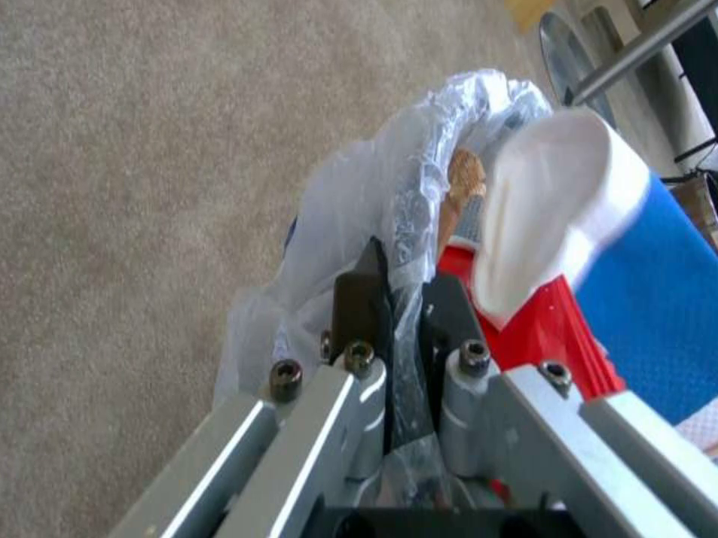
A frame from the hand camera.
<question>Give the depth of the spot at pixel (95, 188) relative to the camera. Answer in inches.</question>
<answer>15.7 inches</answer>
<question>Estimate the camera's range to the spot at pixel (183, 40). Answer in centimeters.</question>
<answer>50.8 centimeters</answer>
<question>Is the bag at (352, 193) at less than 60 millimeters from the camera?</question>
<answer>no</answer>
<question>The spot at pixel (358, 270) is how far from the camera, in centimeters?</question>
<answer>11.8 centimeters</answer>
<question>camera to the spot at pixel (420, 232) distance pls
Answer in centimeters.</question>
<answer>11.4 centimeters</answer>
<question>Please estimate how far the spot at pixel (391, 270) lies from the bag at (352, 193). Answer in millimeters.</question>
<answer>42 millimeters</answer>
